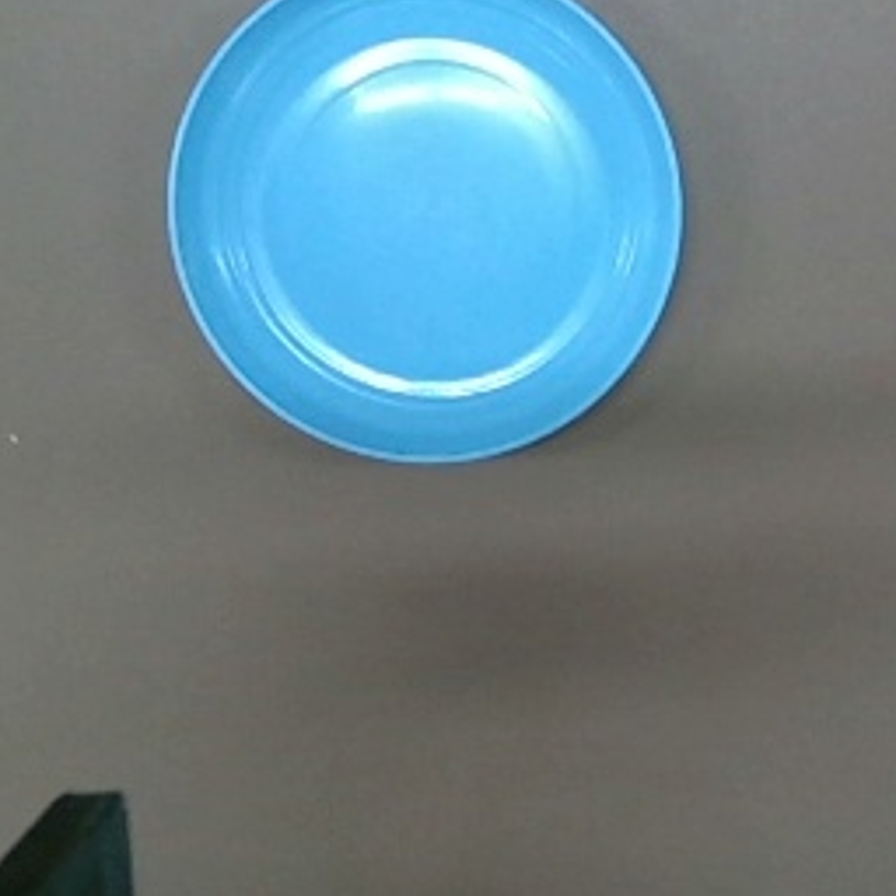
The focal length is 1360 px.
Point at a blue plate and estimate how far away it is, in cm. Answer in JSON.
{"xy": [421, 208], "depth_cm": 53.8}
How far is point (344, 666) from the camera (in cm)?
57.2
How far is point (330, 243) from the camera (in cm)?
53.9
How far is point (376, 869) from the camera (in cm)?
58.6
